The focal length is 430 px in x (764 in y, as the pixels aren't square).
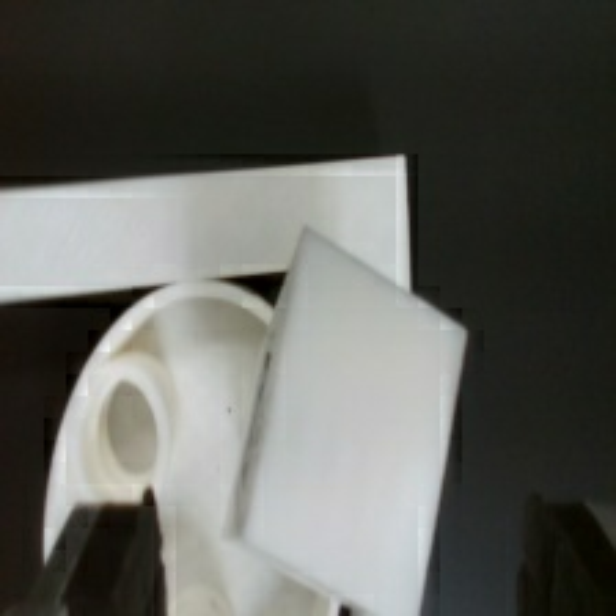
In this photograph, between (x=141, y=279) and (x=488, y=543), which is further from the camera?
(x=488, y=543)

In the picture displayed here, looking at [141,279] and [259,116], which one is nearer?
[141,279]

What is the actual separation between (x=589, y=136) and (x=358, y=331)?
0.160 metres

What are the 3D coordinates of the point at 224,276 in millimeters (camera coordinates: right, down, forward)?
(-30, -5, 148)

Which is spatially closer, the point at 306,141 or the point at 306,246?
the point at 306,246

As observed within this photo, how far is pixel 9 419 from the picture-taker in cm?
16.8

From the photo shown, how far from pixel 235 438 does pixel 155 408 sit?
3.5cm

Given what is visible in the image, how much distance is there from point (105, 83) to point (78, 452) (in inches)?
3.11

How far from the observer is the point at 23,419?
6.65 inches

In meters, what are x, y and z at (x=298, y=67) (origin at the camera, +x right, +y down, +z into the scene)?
(-0.006, -0.054, 0.175)

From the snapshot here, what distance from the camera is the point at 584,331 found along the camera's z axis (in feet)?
0.626

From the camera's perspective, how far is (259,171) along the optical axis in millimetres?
148

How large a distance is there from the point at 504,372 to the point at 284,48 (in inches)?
4.75

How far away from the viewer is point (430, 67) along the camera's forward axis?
0.181 metres

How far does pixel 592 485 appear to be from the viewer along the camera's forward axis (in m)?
0.193

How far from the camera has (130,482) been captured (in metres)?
0.163

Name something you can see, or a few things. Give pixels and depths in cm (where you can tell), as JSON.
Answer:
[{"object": "white bar", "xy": [193, 221], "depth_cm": 14.6}, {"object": "seat", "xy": [152, 413]}, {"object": "leg", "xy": [345, 427], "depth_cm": 8.0}]

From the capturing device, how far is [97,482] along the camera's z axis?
151mm
